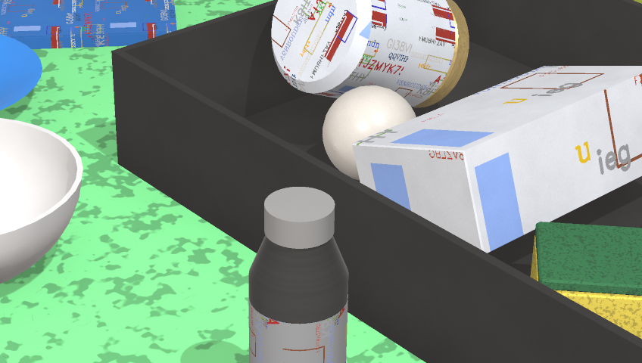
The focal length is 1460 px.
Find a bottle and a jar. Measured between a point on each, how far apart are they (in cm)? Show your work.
Bottle: at (298, 283), depth ≈ 61.8 cm
Jar: at (371, 46), depth ≈ 84.4 cm
Offset across the image ≈ 12.7 cm
Depth offset = 84.4 - 61.8 = 22.6 cm
Straight-line distance = √(offset across the image² + depth offset²) = √(12.7² + 22.6²) = 25.9 cm
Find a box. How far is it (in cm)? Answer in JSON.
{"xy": [512, 152], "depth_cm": 75.2}
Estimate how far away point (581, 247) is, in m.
0.737
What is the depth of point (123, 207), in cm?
84.2
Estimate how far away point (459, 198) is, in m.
0.743
